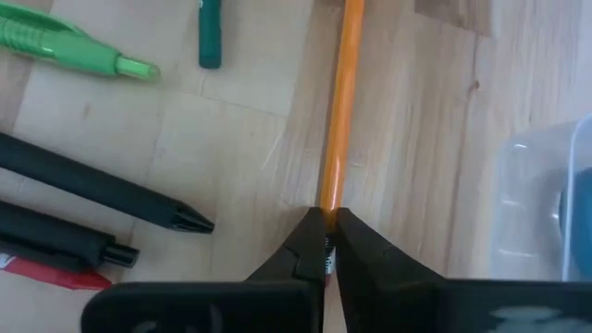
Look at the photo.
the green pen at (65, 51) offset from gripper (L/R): left: 83 mm
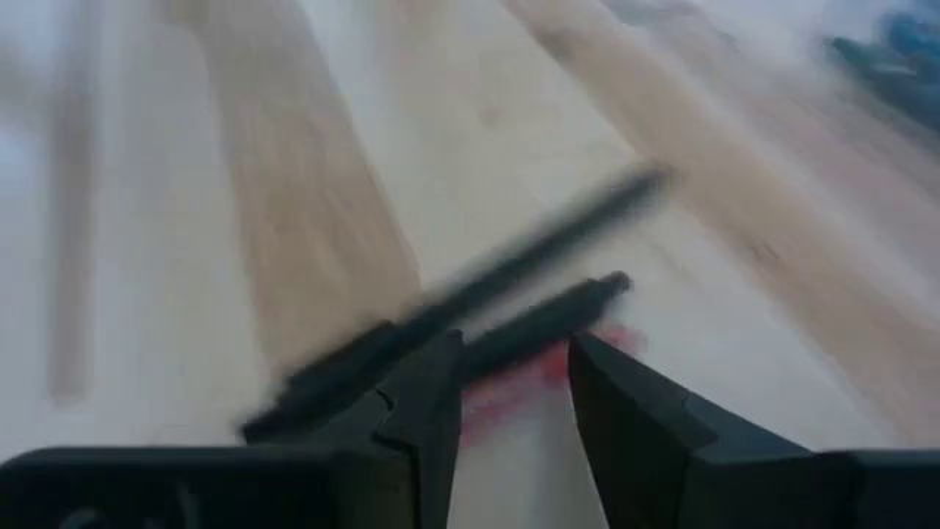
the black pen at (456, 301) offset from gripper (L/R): left: 15 mm
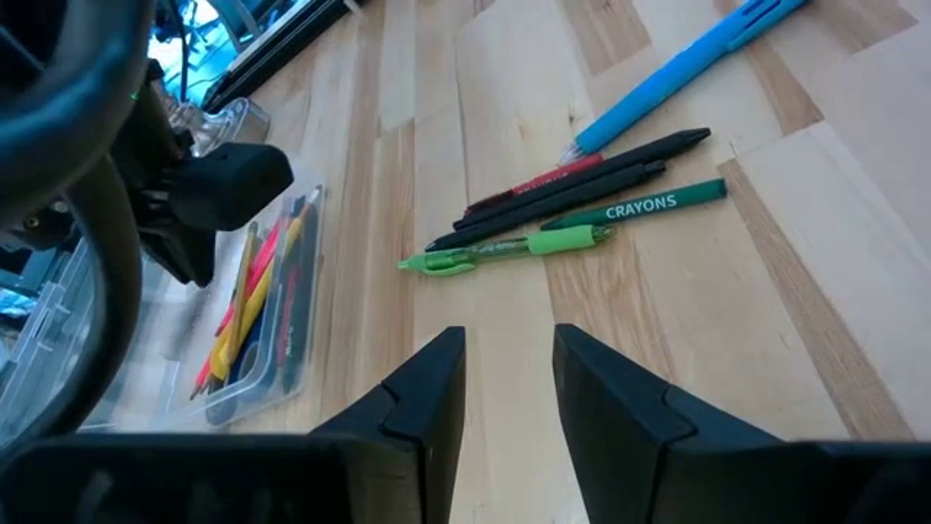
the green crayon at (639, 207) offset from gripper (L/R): right: 69 mm
